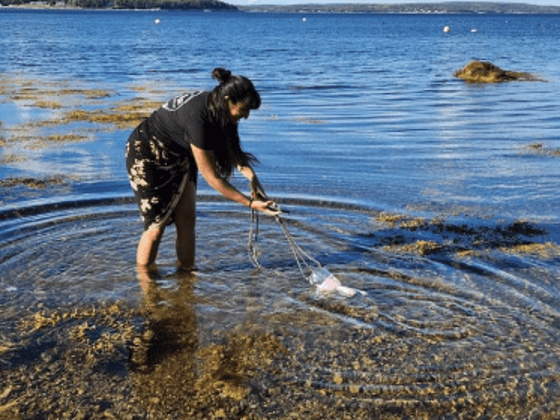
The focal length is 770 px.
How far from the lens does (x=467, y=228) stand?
8542mm

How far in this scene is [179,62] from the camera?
1609 inches

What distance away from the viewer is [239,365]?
528cm

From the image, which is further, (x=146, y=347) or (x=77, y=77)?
(x=77, y=77)

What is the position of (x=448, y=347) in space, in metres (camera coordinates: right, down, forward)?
(1.21, 0.99, 5.62)

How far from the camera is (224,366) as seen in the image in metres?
5.26

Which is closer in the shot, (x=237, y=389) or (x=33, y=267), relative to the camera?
(x=237, y=389)

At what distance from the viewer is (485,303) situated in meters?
6.45

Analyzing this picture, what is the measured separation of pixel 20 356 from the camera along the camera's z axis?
17.4 ft

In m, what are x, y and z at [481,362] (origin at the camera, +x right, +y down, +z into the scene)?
(1.39, 1.05, 5.40)

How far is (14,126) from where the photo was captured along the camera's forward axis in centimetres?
1506

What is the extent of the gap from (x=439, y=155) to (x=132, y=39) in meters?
61.4

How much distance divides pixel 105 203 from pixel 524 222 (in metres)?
4.89

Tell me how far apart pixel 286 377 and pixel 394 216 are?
4.20 metres

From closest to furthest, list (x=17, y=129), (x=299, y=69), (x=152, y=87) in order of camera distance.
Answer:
(x=17, y=129)
(x=152, y=87)
(x=299, y=69)

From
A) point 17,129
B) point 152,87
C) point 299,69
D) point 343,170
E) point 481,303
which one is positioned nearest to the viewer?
point 481,303

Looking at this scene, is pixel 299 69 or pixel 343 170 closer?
pixel 343 170

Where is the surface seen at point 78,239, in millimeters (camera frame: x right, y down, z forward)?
(-2072, 302, 7902)

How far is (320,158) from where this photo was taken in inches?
486

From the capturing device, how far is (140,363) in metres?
5.26

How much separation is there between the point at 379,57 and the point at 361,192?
1455 inches

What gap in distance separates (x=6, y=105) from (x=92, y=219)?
1128 centimetres

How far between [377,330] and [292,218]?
3154 mm
